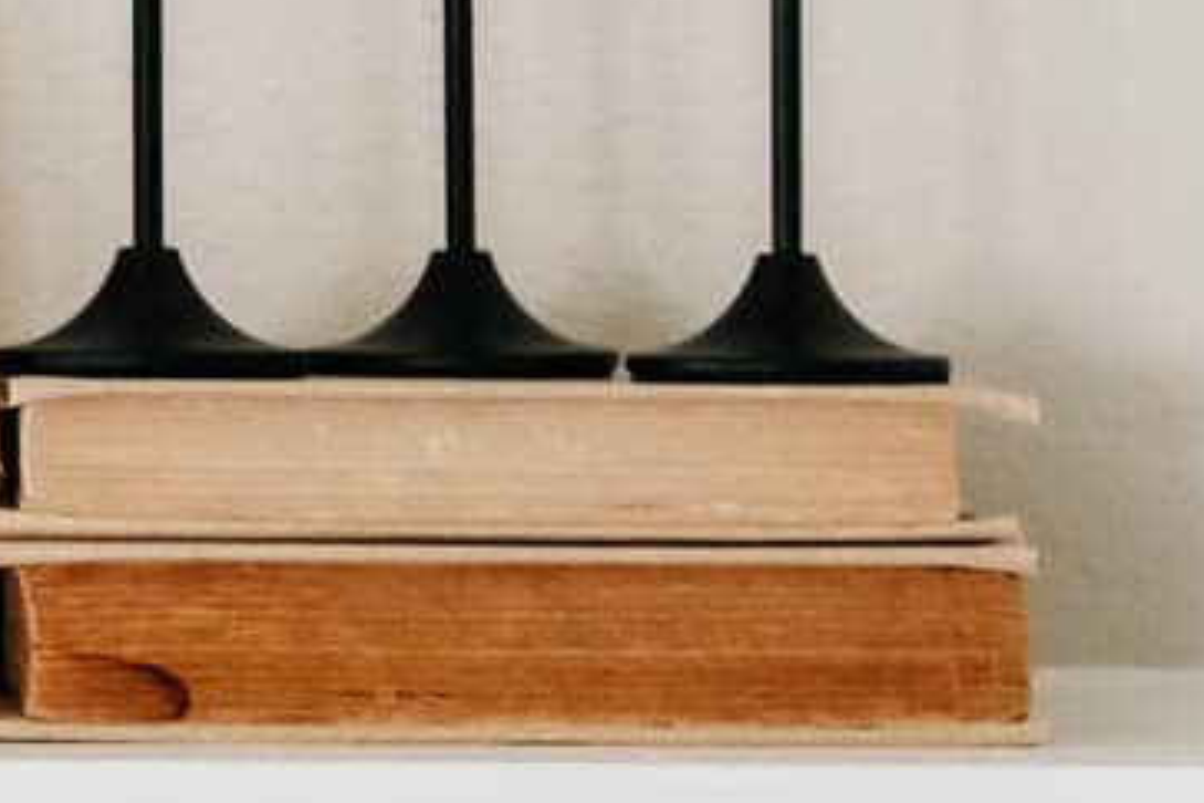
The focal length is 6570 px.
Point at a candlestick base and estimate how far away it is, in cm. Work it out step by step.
Location: (791, 340)
Edge pixels: (645, 346), (950, 366)
Size in the image = √((950 - 645)² + (366 - 346)²) = 306 px
Actual size ≈ 6.1 cm
Distance from the camera = focal length · actual size / size in the image = 6570 · 6.1 / 306 = 131.0 cm
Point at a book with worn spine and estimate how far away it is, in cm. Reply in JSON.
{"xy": [485, 559], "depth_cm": 126.8}
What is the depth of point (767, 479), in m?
1.273
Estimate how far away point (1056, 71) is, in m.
1.409
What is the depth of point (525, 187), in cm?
141.3
